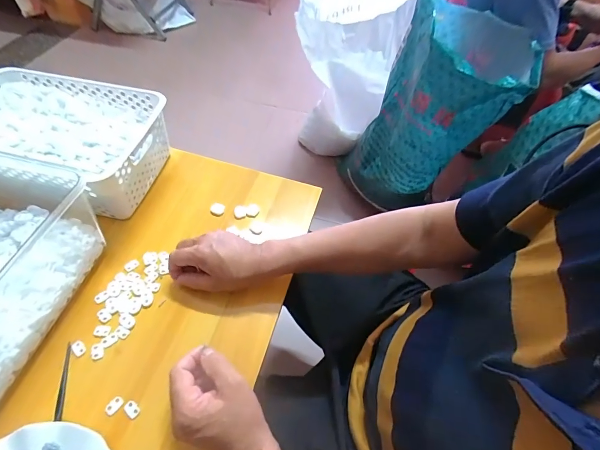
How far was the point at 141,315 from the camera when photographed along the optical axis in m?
0.438

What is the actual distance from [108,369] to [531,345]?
443 millimetres

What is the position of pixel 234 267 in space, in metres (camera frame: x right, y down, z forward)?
(-0.087, 0.057, 0.430)

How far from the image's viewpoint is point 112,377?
39.4cm

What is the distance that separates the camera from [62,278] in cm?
42.0

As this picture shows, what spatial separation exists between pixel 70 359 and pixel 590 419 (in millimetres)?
500

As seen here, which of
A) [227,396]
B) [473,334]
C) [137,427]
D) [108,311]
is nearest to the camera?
[473,334]

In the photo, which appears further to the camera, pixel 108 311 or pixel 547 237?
pixel 108 311

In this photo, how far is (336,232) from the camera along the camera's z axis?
43.2cm

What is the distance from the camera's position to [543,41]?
0.777 m

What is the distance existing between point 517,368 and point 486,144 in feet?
4.162

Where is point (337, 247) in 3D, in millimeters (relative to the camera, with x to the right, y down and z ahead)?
(50, 30, 429)

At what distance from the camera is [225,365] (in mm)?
348

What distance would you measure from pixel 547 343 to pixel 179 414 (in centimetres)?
31.7

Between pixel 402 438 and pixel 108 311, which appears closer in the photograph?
pixel 402 438

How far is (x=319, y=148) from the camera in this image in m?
1.302

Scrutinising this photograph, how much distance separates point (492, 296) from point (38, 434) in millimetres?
473

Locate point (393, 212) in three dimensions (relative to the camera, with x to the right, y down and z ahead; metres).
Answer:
(0.122, -0.016, 0.420)

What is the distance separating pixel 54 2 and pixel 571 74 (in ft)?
7.620

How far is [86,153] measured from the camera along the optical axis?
485 millimetres

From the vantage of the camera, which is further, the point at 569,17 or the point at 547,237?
the point at 569,17

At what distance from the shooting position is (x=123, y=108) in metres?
0.554

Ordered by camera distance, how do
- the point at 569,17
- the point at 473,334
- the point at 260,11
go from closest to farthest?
the point at 473,334
the point at 569,17
the point at 260,11
